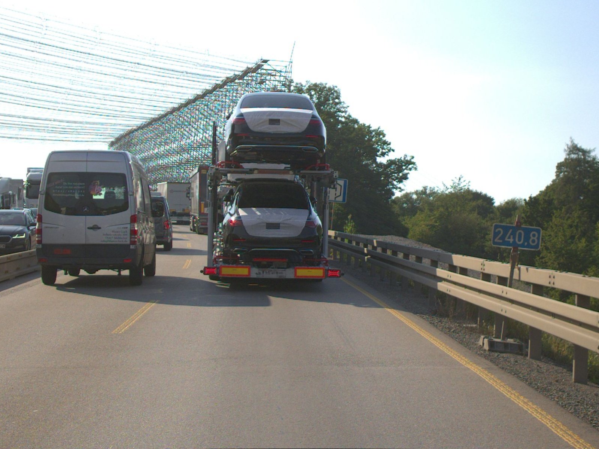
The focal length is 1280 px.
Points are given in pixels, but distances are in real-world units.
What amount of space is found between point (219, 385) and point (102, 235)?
1334 centimetres

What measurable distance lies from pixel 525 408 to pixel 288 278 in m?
13.7

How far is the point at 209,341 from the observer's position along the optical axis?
584 inches

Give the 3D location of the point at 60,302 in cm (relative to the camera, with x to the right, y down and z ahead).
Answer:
(-375, 122, 2012)

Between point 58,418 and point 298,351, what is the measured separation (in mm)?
4674

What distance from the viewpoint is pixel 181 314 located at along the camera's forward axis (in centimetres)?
1831

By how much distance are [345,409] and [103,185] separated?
15.0m

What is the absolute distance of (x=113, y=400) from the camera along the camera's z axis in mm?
9998

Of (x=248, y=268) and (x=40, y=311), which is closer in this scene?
(x=40, y=311)

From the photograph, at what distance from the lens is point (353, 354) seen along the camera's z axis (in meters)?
13.5

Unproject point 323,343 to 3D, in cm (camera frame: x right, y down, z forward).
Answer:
(28, 134, 1457)

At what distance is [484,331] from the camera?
53.9 feet

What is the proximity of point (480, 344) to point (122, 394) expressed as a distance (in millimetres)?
5764

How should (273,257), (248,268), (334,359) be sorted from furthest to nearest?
(273,257), (248,268), (334,359)

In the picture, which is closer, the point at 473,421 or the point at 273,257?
the point at 473,421

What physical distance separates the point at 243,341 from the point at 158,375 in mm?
3315

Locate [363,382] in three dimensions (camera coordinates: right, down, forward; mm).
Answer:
(562, 1375, 11219)

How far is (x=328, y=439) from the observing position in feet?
27.6

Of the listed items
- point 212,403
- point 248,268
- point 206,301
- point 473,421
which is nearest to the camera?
point 473,421

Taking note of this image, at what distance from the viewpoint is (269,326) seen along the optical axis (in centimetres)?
1657

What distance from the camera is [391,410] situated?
9707 mm

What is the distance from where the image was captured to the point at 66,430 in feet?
28.3

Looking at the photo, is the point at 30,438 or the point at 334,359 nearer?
the point at 30,438
